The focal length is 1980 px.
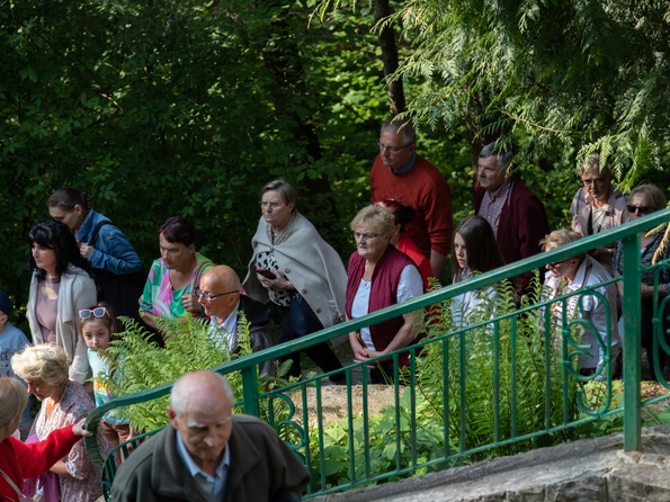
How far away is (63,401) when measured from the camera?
10448 mm

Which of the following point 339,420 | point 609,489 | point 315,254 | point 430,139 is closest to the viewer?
point 609,489

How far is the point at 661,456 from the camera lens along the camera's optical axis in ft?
25.3

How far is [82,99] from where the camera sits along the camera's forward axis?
14.5 m

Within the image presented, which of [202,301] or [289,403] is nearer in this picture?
[289,403]

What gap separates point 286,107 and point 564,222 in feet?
12.4

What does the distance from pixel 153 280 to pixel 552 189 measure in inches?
278

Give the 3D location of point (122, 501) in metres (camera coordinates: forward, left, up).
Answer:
(6.24, 0.67, -0.79)

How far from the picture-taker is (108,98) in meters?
15.6

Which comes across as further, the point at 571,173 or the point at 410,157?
the point at 571,173

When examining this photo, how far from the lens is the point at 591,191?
12.5 m

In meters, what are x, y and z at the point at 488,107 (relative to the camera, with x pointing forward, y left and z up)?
(11.26, -0.87, 0.82)

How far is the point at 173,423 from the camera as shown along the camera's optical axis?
20.1 feet

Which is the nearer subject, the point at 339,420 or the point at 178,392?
the point at 178,392

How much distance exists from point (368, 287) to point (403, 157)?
1901 millimetres

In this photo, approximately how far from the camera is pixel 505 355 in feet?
27.7

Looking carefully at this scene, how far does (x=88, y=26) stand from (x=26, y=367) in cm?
536

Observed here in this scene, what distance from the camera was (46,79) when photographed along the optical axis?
47.8 ft

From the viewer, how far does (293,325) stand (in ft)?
40.5

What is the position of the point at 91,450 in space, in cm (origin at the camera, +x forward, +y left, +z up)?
(958, 118, -97)

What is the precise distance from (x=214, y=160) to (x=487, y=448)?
24.3ft

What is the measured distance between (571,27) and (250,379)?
107 inches

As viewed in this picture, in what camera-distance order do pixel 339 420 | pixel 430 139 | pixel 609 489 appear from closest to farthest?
pixel 609 489, pixel 339 420, pixel 430 139
